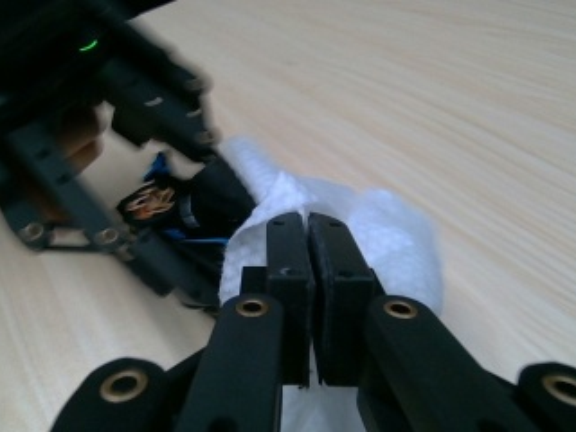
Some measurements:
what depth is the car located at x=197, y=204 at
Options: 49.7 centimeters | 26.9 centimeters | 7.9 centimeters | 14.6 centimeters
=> 14.6 centimeters
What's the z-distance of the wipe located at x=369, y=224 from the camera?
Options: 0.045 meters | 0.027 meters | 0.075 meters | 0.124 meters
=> 0.124 meters
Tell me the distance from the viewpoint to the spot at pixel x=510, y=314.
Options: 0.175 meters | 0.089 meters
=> 0.175 meters
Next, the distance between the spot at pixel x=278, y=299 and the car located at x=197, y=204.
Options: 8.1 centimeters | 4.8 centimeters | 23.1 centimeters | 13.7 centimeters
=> 8.1 centimeters
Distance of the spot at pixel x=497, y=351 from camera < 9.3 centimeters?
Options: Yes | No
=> No
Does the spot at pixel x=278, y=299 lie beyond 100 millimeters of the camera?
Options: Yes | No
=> No
